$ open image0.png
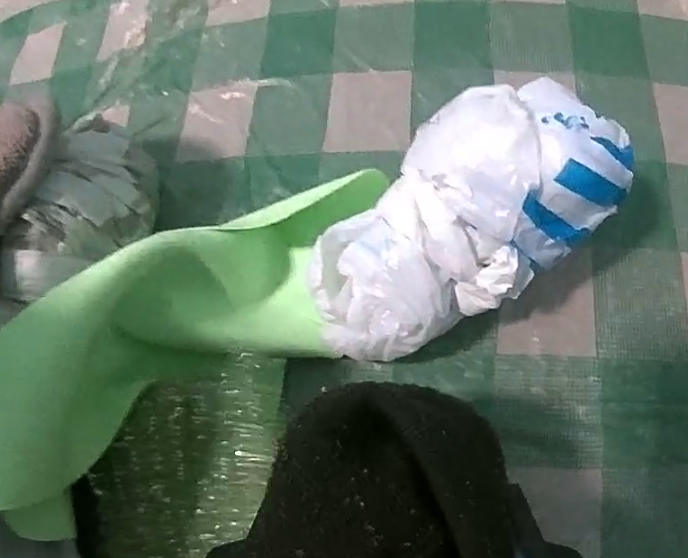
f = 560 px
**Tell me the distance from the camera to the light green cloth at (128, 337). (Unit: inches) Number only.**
5.5

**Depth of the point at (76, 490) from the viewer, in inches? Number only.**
5.4

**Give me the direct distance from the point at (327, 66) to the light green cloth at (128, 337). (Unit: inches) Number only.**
4.9

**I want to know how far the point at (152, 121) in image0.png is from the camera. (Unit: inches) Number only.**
8.3

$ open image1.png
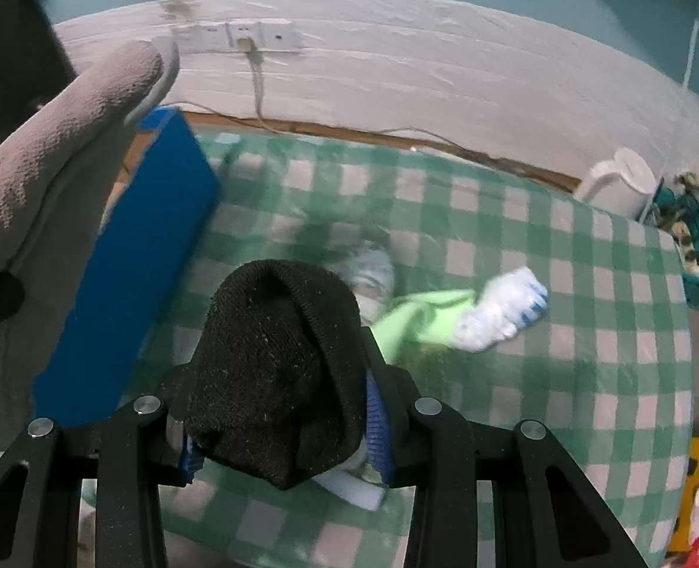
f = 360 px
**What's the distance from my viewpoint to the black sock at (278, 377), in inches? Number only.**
3.0

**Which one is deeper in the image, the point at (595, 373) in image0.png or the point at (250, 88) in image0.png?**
point at (250, 88) in image0.png

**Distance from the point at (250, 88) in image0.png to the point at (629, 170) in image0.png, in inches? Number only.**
5.6

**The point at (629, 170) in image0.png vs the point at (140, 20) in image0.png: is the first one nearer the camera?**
yes

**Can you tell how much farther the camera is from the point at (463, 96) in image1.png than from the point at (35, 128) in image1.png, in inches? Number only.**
24.7

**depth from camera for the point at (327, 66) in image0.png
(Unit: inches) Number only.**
7.9

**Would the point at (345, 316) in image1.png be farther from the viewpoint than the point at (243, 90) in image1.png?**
no

